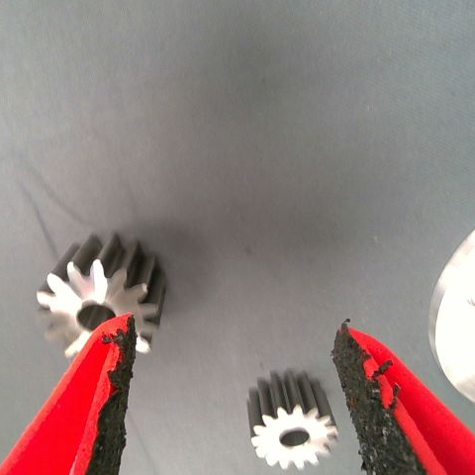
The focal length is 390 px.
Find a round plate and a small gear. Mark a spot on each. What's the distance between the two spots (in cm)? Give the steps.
Round plate: at (470, 301), depth ≈ 18.5 cm
Small gear: at (292, 423), depth ≈ 19.4 cm
Gap in the image plane ≈ 10.5 cm
Depth gap = 19.4 - 18.5 = 0.9 cm
Straight-line distance = sqrt(gap in the image plane^2 + depth gap^2) = sqrt(10.5^2 + 0.9^2) = 10.5 cm
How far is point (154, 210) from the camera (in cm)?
17.3
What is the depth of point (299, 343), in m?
0.204
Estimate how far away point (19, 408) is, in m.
0.226
